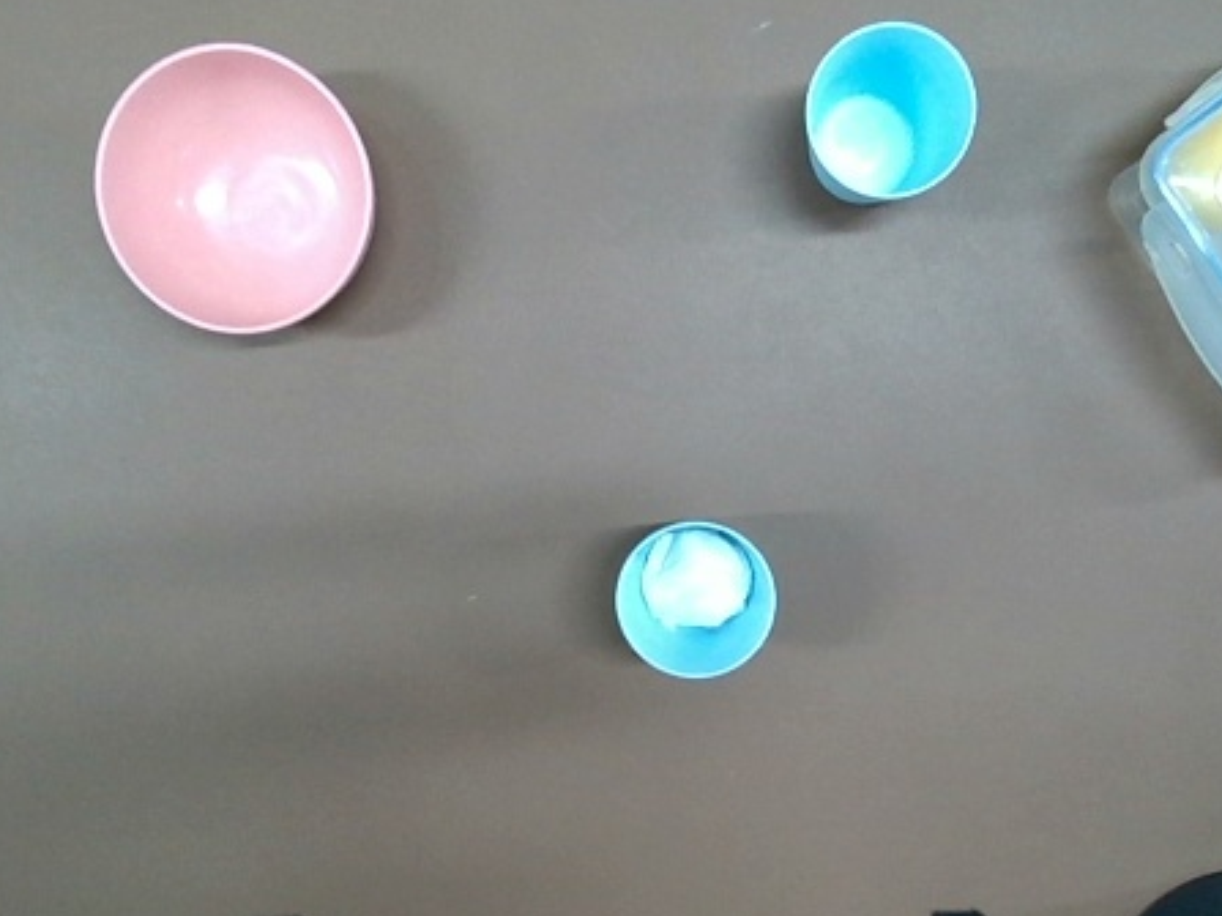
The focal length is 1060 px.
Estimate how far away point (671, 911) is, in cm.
61.7
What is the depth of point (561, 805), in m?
0.607
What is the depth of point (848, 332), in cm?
56.3
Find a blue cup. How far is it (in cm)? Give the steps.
Pixel: (889, 94)
Opposite edges: (892, 23), (892, 198)
Apparent size = 198 - 23 = 175 px
Physical size ≈ 8.7 cm
Distance from the camera = focal length × physical size / apparent size = 1060 × 8.7 / 175 = 52.7 cm
